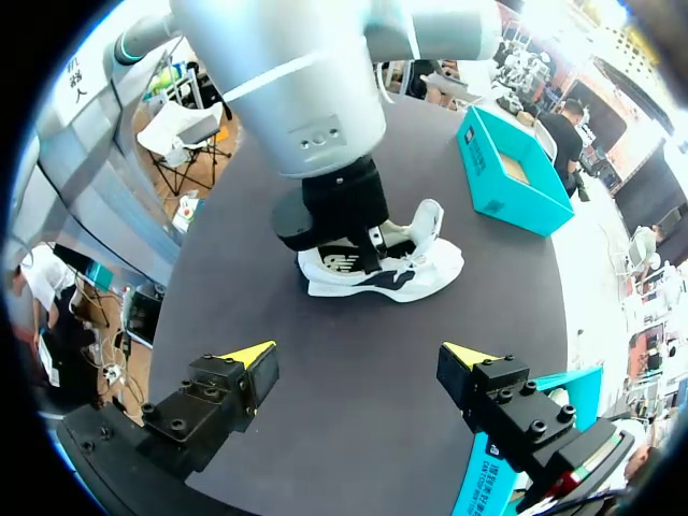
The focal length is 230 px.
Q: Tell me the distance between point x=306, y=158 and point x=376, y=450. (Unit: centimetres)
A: About 41 centimetres apart.
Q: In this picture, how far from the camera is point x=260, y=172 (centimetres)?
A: It's roughly 47 centimetres from the lens.
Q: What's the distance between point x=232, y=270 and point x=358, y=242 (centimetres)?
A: It comes to 28 centimetres.
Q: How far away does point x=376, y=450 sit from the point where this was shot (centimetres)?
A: Depth: 28 centimetres.
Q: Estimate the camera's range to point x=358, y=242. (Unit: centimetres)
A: 23 centimetres or so.
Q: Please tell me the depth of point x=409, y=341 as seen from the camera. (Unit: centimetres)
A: Somewhere near 37 centimetres.
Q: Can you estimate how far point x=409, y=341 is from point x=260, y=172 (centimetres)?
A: Best guess: 49 centimetres.
